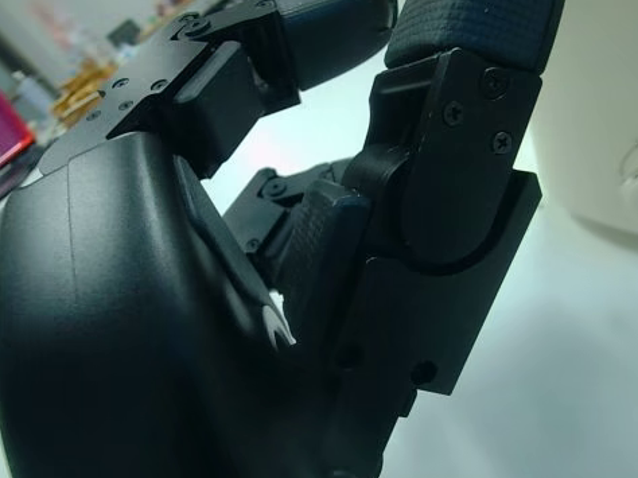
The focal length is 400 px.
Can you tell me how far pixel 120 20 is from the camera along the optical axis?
3525 millimetres

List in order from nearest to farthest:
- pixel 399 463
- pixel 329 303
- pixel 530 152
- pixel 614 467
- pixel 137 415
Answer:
pixel 137 415 < pixel 329 303 < pixel 614 467 < pixel 399 463 < pixel 530 152

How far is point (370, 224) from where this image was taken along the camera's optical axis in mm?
71

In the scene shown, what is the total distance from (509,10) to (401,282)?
0.049 m

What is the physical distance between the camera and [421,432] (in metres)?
0.153

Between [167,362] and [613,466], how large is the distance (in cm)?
13.8

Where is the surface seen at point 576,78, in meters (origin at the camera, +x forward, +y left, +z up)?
(0.136, -0.086, 0.053)

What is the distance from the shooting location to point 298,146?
0.395m

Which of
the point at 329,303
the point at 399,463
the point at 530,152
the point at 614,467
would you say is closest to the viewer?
the point at 329,303

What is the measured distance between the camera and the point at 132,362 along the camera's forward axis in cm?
5.1

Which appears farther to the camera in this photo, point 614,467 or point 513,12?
point 614,467

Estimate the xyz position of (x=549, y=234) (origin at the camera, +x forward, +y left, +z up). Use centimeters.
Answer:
(18.2, -10.3, 0.2)

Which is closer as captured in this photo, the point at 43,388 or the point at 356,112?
the point at 43,388

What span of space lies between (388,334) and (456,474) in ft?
0.316

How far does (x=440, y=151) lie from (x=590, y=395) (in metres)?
0.117

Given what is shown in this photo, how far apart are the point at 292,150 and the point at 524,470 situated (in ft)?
1.065

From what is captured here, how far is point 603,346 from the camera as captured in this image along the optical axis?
144mm

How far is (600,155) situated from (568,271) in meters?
0.047

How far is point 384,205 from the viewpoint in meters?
0.070

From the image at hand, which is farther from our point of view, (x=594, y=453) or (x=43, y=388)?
(x=594, y=453)

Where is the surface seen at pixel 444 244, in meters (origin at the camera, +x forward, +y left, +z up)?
(0.073, -0.023, -0.001)

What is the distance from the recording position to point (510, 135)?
0.071 metres

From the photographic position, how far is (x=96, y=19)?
353.2cm
